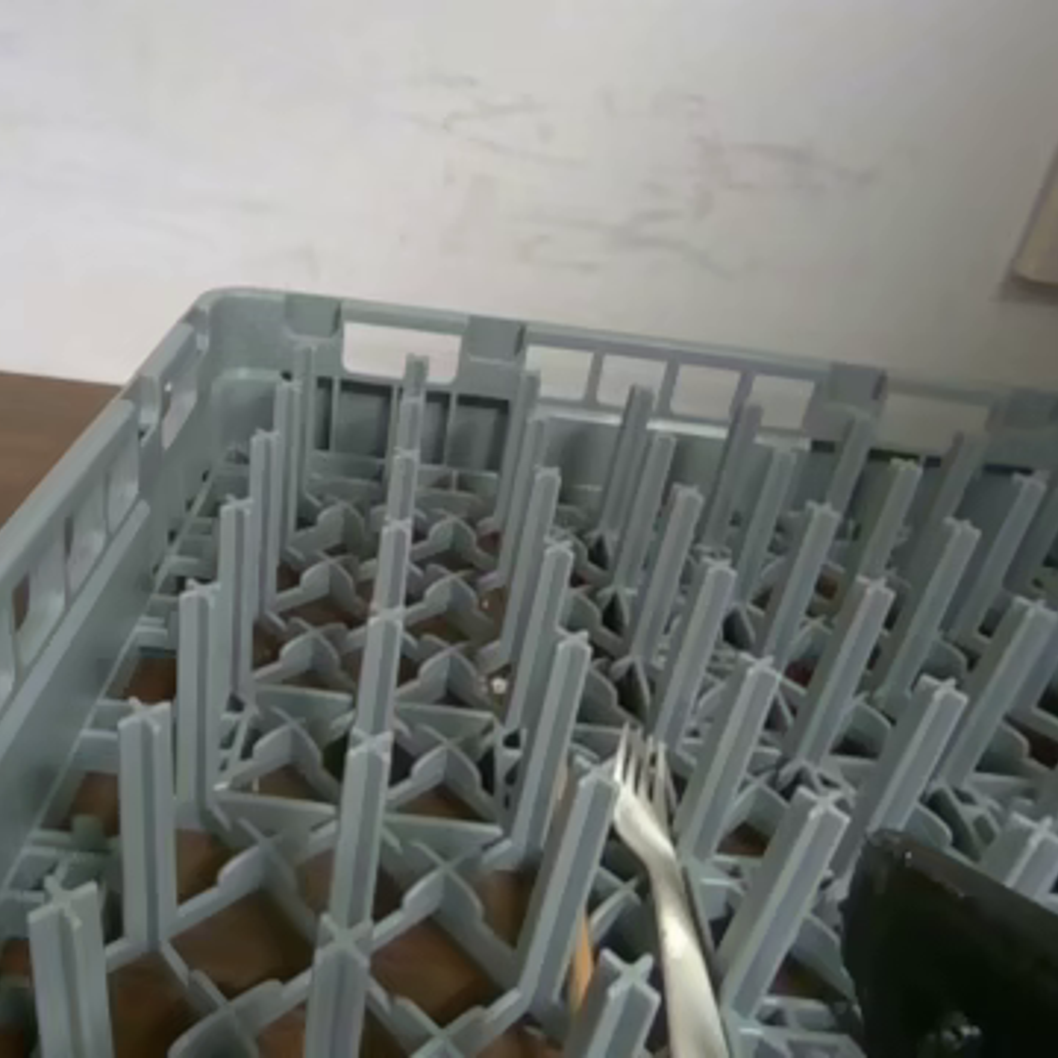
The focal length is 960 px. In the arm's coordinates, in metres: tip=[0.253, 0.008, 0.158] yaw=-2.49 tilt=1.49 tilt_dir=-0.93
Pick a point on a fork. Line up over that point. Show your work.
Fork: at (639, 762)
Spot straight below the gripper: below the picture
Error right in the picture ≈ 0.102 m
Error up in the picture ≈ 0.188 m
Picture right, in the arm's axes = (cos(yaw), sin(yaw)) = (cos(-2.49), sin(-2.49)) = (-0.795, -0.606)
Picture up, in the arm's axes = (-sin(yaw), cos(yaw)) = (0.606, -0.795)
Move = error right * picture right + error up * picture up = 0.102 * (-0.795, -0.606) + 0.188 * (0.606, -0.795) = (0.033, -0.211) m
Target = tip + move = (0.253, 0.008) + (0.033, -0.211) = (0.286, -0.203) m
Length of the move = sqrt(0.033^2 + (-0.211)^2) = 0.214 m
Lined up to begin with (within 0.02 m)? 0.214 >= 0.02, so no
